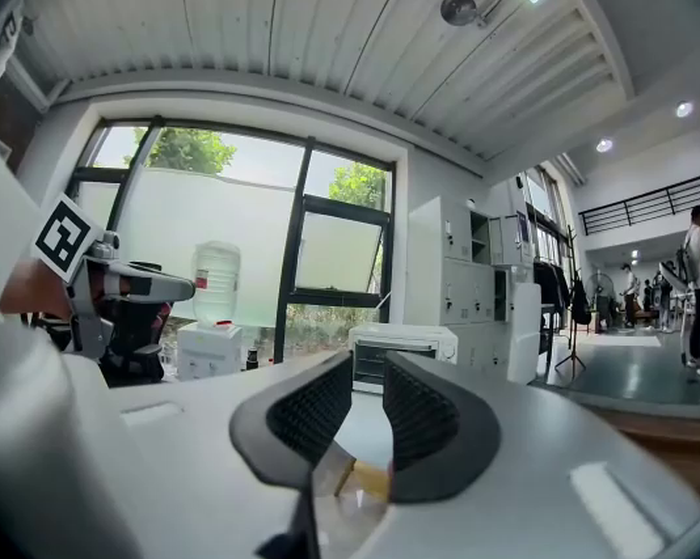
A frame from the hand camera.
[request] is the toaster oven located at (430,343) further away than 100 cm from cam
Return a boolean.
[reply] false
[request] Could you work out the distance between the toaster oven located at (430,343) and pixel (530,181)? Report lengths in centimeters. Number only.
[reply] 465
[request] Can you estimate how far pixel (362,320) is from pixel (497,159)? Report lengths in centimeters. Number only.
[reply] 242
